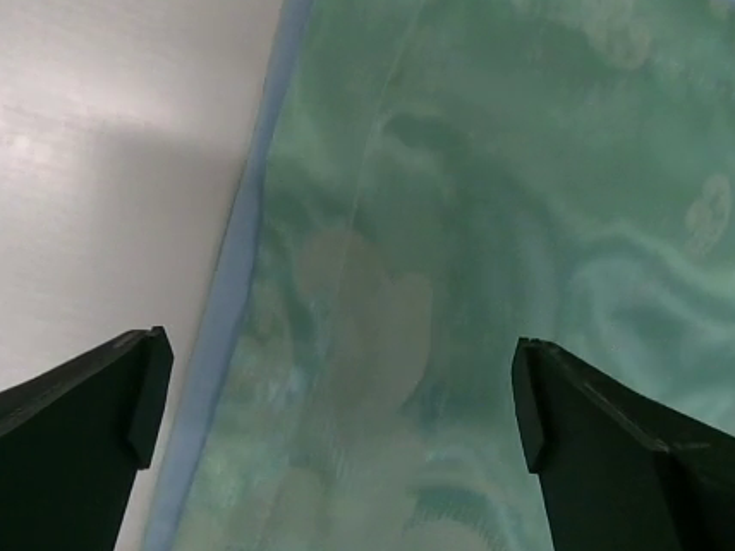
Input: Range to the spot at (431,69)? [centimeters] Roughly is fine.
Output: That's 21 centimeters.
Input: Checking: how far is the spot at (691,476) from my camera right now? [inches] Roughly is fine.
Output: It's 3 inches away.
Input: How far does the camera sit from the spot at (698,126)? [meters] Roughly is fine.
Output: Looks like 0.23 meters.
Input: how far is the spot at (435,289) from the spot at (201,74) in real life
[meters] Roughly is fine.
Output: Approximately 0.10 meters.
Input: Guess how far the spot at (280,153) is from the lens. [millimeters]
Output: Approximately 205 millimeters.
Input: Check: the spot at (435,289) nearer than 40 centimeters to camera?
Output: Yes
